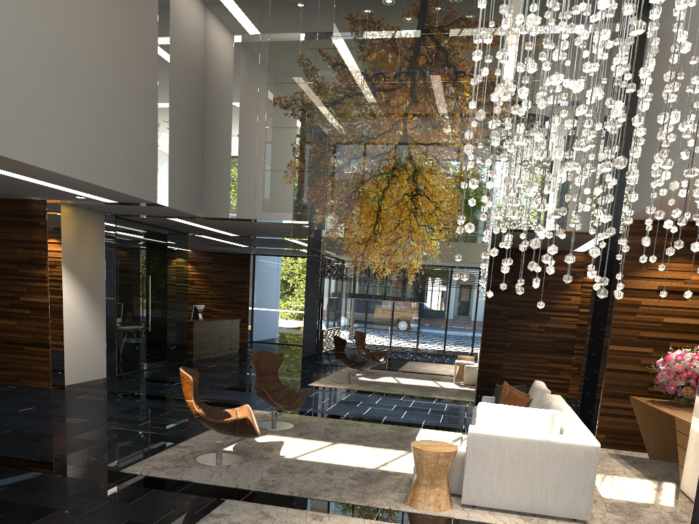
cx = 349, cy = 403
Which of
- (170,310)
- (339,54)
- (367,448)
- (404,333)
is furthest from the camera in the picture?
(170,310)

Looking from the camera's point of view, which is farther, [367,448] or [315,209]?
[315,209]

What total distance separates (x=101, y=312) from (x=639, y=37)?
885 cm

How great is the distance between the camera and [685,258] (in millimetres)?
6890

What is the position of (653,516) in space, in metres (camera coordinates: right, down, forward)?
(2.61, 0.97, 5.06)

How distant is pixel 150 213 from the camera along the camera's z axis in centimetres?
954

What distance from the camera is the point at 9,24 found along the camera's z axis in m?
5.52

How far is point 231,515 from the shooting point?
14.7 feet

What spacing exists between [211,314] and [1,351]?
33.6 ft

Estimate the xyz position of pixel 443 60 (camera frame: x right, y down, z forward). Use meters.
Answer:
(1.20, -4.40, 7.54)

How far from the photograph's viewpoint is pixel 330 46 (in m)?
7.82

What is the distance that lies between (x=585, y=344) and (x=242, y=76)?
664 cm

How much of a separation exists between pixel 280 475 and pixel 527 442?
2247 mm

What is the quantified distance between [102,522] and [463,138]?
6.38 meters

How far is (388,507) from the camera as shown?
485 cm

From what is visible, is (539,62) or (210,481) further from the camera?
(539,62)

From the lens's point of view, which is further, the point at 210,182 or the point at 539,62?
the point at 210,182

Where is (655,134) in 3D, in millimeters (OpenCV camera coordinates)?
(3140, -2763, 6037)

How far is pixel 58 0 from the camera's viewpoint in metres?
6.08

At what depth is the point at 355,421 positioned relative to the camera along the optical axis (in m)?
8.10

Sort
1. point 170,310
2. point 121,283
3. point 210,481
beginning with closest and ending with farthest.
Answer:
point 210,481 < point 121,283 < point 170,310

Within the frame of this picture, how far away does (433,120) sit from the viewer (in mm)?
7682

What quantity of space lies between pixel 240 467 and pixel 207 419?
57 centimetres
